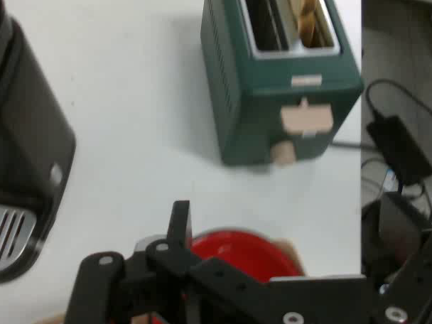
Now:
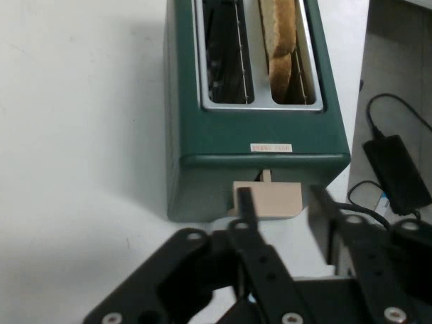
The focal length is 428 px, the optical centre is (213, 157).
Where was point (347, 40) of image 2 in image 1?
[346, 19]
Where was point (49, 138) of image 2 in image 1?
[119, 111]
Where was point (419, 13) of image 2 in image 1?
[404, 6]
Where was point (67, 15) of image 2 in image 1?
[118, 16]
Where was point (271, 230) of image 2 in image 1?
[303, 168]
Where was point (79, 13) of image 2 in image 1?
[128, 14]
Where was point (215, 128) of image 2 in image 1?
[264, 70]
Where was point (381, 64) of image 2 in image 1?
[374, 54]
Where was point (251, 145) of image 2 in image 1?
[292, 79]
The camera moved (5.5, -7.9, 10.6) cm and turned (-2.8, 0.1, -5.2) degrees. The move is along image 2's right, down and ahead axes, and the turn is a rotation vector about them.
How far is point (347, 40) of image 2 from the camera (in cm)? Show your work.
Match in image 1: (346, 19)
Lens distortion: small
Without the rotation = (346, 19) rotated by (2.8, -0.1, 5.2) degrees = (360, 9)
Disparity in y = 9 - 40 = -31 px
Pixels from centre = 9 - 157 = -148 px
Depth = (focal length × move down - pixels from centre × move ahead) / disparity = (428 × (-7.9) - (-148) × 10.6) / (-31) = (-3381.2 - (-1568.8)) / (-31) = -1812.4 / (-31) = 58.5 cm
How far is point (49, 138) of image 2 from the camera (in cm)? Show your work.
Match in image 1: (119, 111)
Lens distortion: small
Without the rotation = (119, 111) rotated by (2.8, -0.1, 5.2) degrees = (123, 81)
Disparity in x = 123 - 49 = 74 px
Pixels from centre = 123 - 213 = -90 px
Depth = (focal length × move right - pixels from centre × move ahead) / disparity = (428 × 5.5 - (-90) × 10.6) / 74 = (2354 - (-954)) / 74 = 3308 / 74 = 44.7 cm
